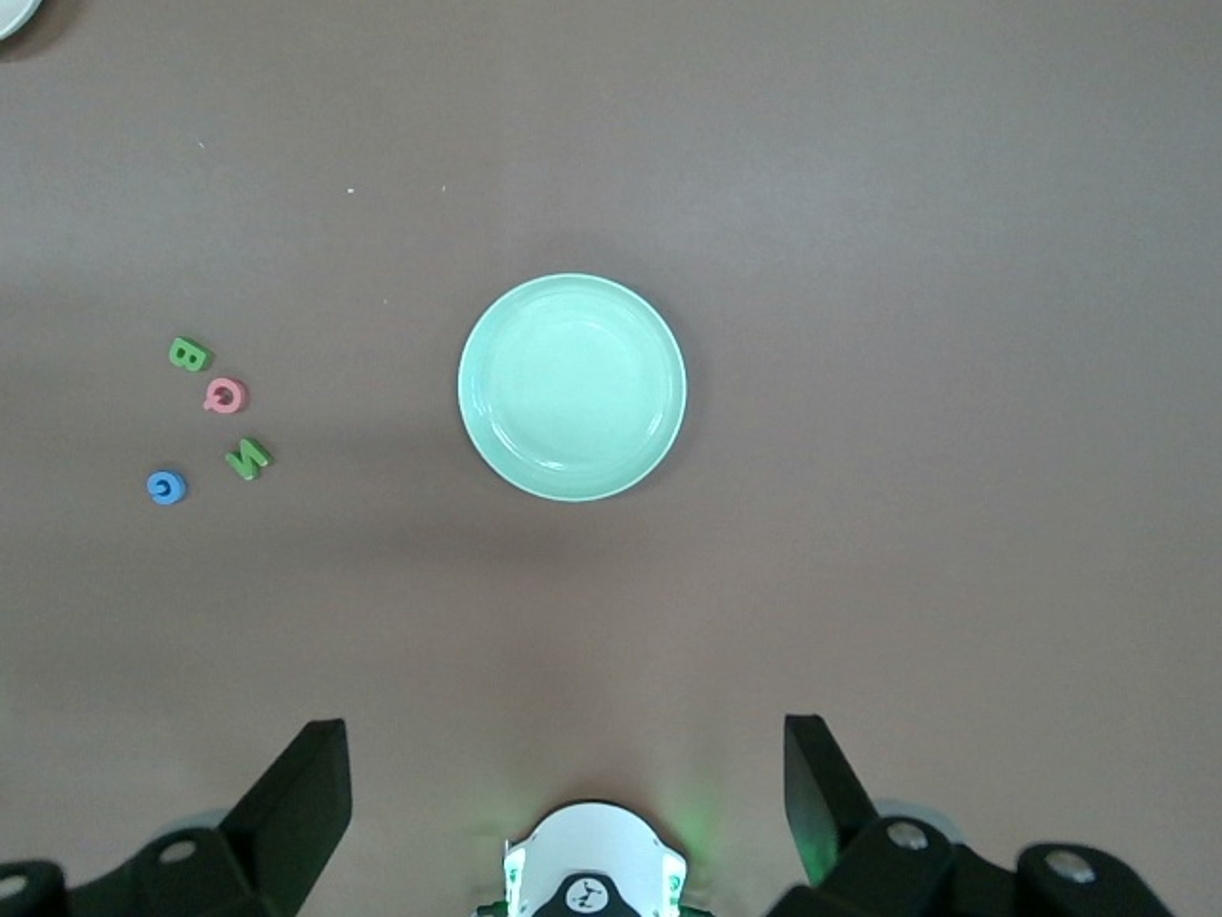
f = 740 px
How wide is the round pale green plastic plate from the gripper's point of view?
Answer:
Maybe 196 mm.
